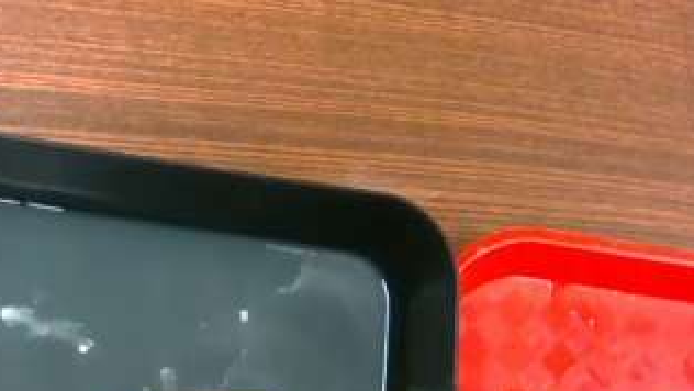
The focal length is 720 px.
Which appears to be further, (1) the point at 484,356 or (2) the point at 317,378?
(1) the point at 484,356

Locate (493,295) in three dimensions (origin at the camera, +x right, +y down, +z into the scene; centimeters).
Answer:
(5.3, 3.7, 26.7)

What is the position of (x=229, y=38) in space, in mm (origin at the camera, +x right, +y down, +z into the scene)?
(-46, -60, 275)

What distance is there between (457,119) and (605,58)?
0.078 metres

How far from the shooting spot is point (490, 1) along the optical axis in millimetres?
315

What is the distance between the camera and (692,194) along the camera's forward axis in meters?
0.312

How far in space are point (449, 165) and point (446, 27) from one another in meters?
0.061

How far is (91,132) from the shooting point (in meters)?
0.247

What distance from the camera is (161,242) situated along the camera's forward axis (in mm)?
237

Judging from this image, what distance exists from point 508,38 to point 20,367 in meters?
0.229

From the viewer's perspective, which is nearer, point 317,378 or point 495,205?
point 317,378

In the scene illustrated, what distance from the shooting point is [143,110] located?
0.255m

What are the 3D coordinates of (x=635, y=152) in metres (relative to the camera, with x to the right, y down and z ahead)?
(0.118, -0.017, 0.311)

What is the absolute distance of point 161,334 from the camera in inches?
8.94

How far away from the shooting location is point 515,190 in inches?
11.37

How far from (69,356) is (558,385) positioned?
17.3cm

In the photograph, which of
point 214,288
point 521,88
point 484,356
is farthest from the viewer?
point 521,88

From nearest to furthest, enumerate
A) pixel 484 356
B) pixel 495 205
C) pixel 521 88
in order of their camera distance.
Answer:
pixel 484 356, pixel 495 205, pixel 521 88

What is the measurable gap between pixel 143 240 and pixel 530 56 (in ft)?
0.585

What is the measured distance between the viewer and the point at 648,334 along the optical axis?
0.922ft

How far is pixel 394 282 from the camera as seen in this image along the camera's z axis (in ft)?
0.824

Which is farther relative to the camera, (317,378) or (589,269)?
(589,269)

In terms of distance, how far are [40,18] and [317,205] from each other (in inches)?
4.99
